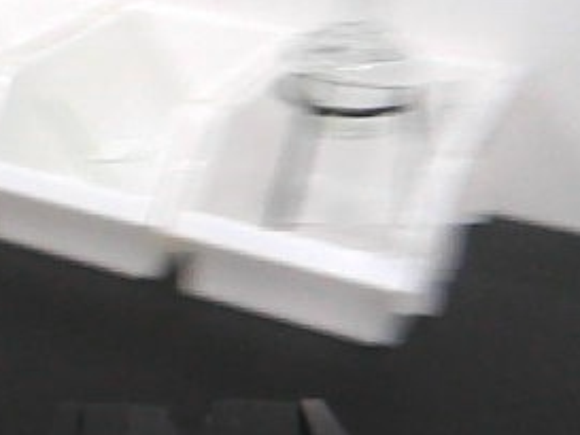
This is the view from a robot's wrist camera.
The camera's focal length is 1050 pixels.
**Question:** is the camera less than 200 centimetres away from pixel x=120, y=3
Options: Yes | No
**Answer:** Yes

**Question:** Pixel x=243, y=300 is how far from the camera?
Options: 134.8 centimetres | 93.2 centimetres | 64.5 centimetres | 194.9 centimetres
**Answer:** 64.5 centimetres

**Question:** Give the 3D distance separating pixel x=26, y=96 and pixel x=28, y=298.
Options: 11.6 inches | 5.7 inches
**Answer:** 5.7 inches

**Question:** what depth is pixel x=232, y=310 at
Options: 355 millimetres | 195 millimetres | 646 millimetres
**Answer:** 646 millimetres

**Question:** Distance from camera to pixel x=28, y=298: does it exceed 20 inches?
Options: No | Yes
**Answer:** Yes

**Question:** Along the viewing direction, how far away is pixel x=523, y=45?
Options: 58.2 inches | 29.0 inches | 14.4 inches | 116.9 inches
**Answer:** 29.0 inches

